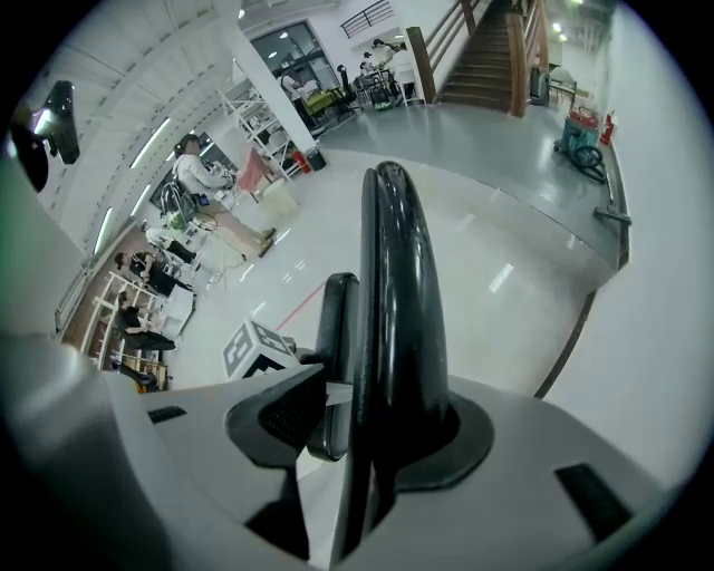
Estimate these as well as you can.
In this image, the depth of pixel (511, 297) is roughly 759 mm.
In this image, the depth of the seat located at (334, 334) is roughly 291 mm.
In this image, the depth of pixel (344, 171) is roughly 2013 mm.
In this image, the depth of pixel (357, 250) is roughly 1304 mm.
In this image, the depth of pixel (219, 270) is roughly 2243 mm.
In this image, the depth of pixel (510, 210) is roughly 772 mm.
